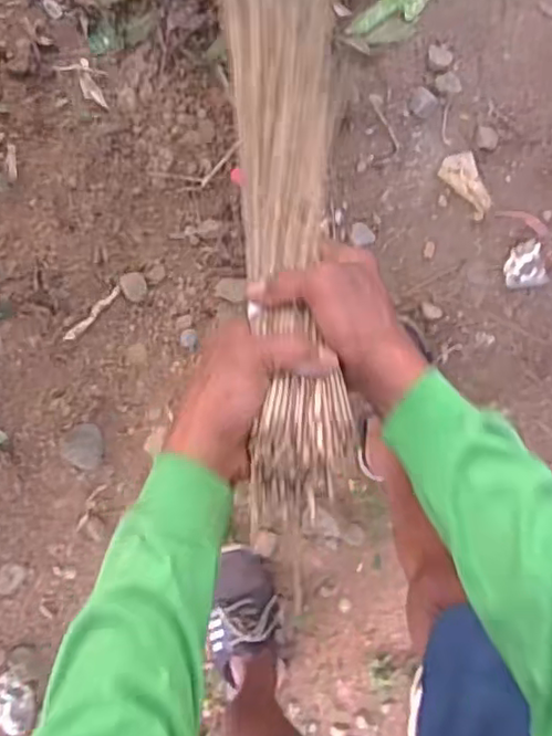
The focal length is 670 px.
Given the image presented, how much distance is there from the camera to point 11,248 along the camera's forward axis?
3.475 ft

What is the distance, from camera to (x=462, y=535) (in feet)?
1.32

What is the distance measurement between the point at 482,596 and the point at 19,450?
0.93 meters

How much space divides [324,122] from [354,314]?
0.25 m

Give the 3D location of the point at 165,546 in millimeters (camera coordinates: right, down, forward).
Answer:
(-58, 89, 380)

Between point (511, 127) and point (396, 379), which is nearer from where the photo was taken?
point (396, 379)

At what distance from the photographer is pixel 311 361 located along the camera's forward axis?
421 mm

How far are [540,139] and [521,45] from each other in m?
0.15

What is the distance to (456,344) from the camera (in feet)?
3.53

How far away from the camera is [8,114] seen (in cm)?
102.7

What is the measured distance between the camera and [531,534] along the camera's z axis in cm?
38.1

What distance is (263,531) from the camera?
1163mm

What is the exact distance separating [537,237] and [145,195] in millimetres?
619

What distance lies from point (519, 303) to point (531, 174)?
0.20m

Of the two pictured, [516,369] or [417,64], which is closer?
[417,64]

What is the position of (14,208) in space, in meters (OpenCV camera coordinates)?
(-0.419, -0.265, 1.057)

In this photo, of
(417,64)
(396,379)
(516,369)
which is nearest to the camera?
(396,379)

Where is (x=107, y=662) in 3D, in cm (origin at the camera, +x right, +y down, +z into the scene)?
(-8.0, 13.6, 35.5)

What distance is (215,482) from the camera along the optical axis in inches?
16.08

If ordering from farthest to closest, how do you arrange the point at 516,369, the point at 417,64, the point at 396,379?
the point at 516,369 → the point at 417,64 → the point at 396,379

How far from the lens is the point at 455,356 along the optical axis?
107.9 centimetres

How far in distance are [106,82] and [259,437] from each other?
80.9 cm

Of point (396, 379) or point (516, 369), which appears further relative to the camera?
point (516, 369)
